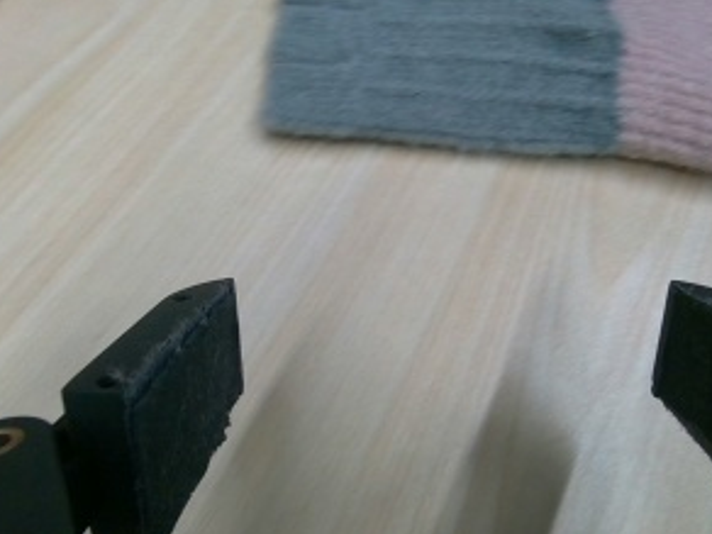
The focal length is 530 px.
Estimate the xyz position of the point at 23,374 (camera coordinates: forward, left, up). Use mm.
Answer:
(117, 70, -23)

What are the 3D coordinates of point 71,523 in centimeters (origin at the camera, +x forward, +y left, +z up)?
(5.0, 2.6, -2.3)

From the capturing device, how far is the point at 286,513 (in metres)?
0.11

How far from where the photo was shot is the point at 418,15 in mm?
160

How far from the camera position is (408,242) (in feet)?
0.44

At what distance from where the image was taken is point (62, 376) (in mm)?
117

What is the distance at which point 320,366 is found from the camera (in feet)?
0.39

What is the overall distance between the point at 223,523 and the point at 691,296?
0.314 feet

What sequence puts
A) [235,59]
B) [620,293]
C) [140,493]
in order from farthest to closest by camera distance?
1. [235,59]
2. [620,293]
3. [140,493]

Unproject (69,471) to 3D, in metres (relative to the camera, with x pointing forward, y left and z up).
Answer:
(0.064, 0.033, -0.024)

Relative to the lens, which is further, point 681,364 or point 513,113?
point 513,113

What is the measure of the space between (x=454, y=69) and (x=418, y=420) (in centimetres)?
9.8

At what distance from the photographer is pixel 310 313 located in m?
0.13

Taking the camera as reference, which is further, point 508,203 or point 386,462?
point 508,203

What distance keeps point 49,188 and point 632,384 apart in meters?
0.15

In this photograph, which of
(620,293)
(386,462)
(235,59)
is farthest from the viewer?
(235,59)

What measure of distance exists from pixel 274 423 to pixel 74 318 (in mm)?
51

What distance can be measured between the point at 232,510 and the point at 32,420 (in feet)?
0.17

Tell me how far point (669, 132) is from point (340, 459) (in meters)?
0.12

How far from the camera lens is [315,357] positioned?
121 millimetres

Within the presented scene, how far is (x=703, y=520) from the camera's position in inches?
4.24

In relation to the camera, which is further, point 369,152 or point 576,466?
point 369,152

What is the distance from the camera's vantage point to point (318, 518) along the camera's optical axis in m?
0.11
